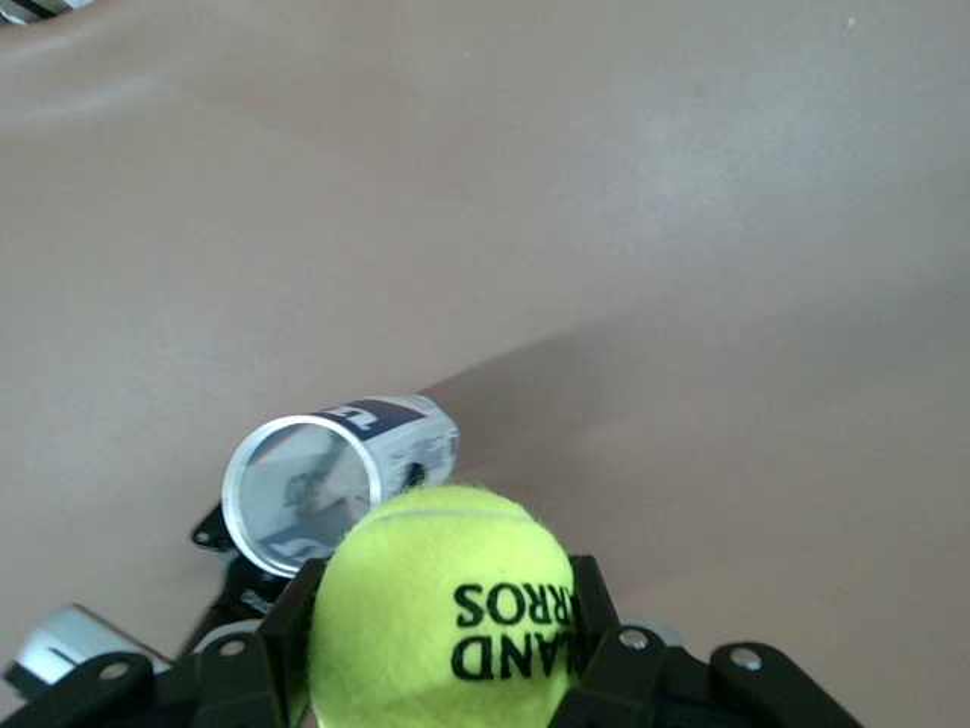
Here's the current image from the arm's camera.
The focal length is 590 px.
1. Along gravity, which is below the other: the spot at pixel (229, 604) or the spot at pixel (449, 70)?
spot at pixel (449, 70)
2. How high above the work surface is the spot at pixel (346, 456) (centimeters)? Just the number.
16.1
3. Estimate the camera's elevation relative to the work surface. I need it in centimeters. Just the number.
45.4
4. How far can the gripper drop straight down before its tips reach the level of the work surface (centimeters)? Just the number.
29.9
